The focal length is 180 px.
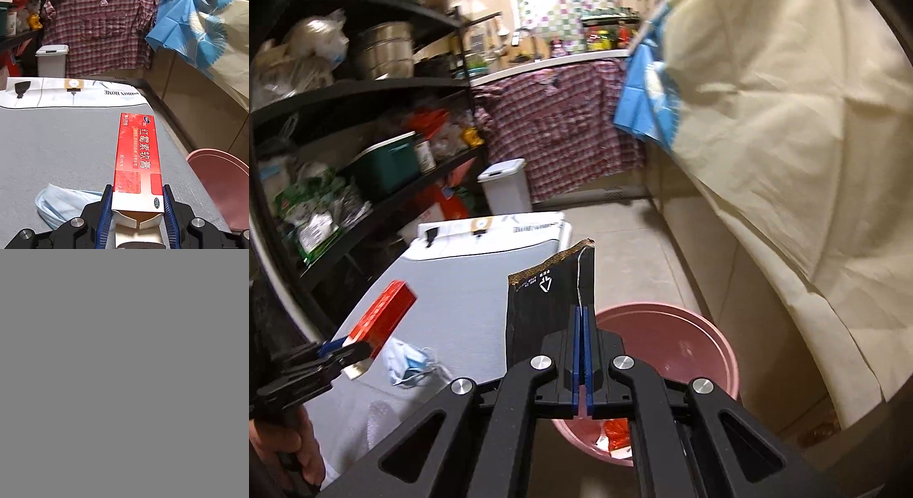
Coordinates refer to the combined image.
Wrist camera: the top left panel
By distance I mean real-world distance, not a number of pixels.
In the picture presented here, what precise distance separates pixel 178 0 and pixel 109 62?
661 millimetres

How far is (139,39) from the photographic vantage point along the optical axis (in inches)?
46.20

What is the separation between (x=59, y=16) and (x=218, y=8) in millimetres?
948

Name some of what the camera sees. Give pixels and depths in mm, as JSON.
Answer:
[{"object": "basin", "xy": [227, 185], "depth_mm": 439}, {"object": "grey table", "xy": [25, 154], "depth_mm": 276}, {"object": "long red carton", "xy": [139, 156], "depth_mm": 129}, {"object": "crumpled blue face mask", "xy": [59, 202], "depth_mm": 184}, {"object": "white bin", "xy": [52, 60], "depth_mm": 928}]

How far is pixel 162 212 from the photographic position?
9.2 centimetres

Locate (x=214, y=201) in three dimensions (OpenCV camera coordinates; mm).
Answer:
(288, 242, 471)

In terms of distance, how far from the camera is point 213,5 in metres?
0.548

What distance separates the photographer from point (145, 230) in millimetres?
97

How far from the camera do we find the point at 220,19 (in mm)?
502

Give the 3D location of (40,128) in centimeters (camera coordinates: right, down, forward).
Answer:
(-17.8, 0.5, 34.2)

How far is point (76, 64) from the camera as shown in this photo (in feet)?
3.874

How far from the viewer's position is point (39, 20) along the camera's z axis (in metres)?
0.915

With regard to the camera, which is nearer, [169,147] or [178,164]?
[178,164]

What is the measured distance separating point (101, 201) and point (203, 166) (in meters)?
0.427

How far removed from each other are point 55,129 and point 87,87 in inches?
7.78

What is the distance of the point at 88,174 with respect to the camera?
265 millimetres

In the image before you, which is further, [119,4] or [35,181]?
[119,4]

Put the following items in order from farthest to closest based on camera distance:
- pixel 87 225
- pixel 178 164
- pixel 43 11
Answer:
pixel 43 11
pixel 178 164
pixel 87 225
